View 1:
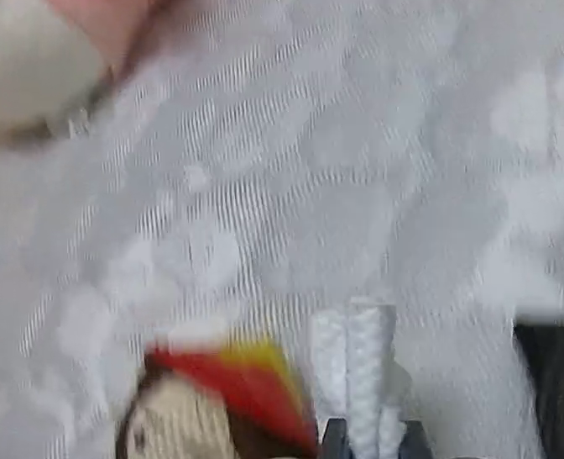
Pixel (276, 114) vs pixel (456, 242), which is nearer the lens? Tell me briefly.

Pretty sure it's pixel (456, 242).

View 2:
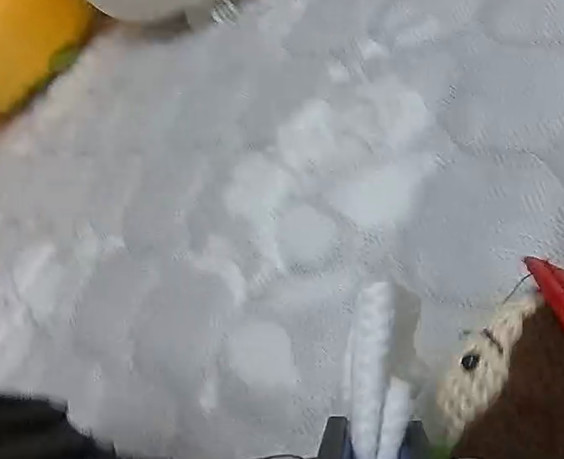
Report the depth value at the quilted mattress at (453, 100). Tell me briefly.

The quilted mattress at (453, 100) sits about 288 millimeters away.

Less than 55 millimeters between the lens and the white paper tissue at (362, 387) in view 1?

no

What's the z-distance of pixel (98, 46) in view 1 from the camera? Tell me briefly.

The depth is 451 millimeters.

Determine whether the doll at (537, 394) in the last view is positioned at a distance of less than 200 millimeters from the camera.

yes

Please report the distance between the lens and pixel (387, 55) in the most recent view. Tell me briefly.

335 millimeters or so.

